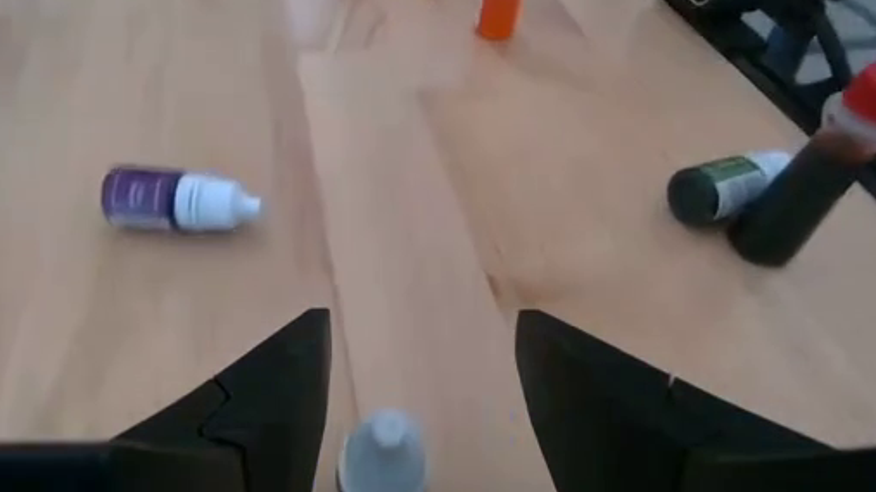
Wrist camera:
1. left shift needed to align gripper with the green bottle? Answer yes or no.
No
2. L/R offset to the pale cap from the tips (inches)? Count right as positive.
-0.4
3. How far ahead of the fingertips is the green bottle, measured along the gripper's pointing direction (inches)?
3.2
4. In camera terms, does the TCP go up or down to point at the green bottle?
up
